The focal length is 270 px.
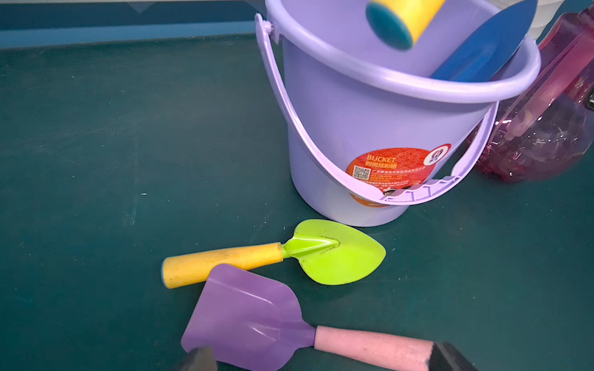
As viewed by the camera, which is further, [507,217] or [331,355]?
[507,217]

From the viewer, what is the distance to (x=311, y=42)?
0.153 metres

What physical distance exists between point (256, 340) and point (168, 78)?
362mm

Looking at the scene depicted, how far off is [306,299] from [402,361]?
0.293 ft

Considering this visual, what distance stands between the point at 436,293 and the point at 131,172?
34.0cm

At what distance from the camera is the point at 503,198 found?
322 millimetres

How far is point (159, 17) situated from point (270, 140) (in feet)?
0.991

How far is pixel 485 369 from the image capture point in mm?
212

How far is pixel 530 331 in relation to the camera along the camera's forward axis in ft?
0.760

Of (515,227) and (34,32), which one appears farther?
(34,32)

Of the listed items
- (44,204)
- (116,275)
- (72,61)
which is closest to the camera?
(116,275)

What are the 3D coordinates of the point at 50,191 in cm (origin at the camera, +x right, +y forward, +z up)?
(-24.1, 29.3, -0.6)

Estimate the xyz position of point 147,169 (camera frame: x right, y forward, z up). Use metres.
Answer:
(-0.161, 0.316, 0.015)

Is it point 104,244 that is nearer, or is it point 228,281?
point 228,281

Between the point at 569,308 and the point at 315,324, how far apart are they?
10.40 inches

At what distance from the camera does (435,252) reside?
0.274 m

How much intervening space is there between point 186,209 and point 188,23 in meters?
0.359

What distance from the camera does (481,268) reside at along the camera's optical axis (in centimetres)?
26.5

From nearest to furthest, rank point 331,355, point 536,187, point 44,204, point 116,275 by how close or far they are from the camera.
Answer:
point 331,355 < point 116,275 < point 44,204 < point 536,187

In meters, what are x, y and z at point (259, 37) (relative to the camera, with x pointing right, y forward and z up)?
(-0.023, 0.182, 0.090)

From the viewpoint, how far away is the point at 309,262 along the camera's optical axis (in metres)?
0.240

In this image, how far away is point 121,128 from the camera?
351mm

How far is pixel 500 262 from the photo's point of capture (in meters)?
0.271
